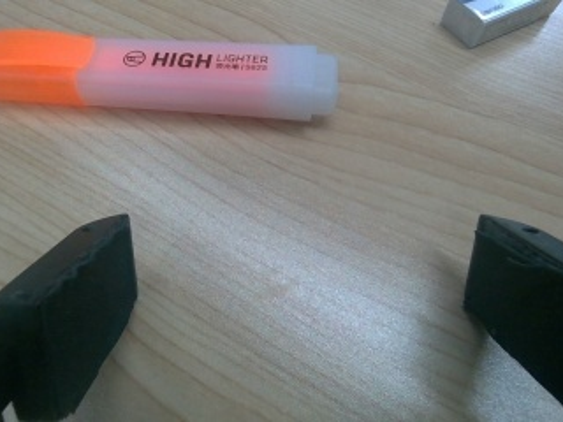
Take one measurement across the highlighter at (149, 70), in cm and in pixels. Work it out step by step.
True span ≈ 2.2 cm
Edge pixels: (147, 107), (151, 40)
Apparent span = √((151 − 147)² + (107 − 40)²) = 67 px
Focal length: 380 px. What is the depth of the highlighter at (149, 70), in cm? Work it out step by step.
Distance = focal length × true span / apparent span = 380 × 2.2 / 67 = 12.5 cm
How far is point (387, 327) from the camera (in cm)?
9.5
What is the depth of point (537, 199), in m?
0.112
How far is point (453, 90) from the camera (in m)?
0.133
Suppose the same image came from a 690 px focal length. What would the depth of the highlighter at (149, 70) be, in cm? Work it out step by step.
Distance = focal length × true span / apparent span = 690 × 2.2 / 67 = 22.7 cm
